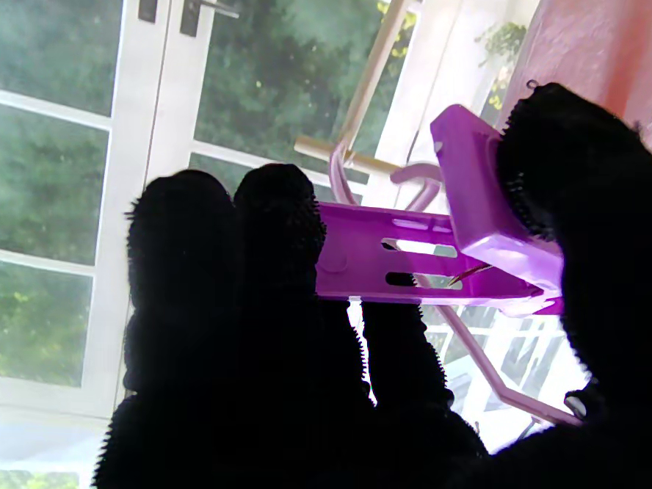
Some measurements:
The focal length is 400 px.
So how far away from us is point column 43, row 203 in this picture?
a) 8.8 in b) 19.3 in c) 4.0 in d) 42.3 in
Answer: b)
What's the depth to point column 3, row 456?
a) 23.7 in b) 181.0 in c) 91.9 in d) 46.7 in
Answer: a)
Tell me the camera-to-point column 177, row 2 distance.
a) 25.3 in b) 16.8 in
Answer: b)
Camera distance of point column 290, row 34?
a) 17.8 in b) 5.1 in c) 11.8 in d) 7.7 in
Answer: a)
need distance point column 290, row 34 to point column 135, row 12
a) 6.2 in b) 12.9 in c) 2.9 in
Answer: a)
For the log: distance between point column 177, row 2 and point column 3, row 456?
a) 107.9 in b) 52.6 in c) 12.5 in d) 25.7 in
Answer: d)
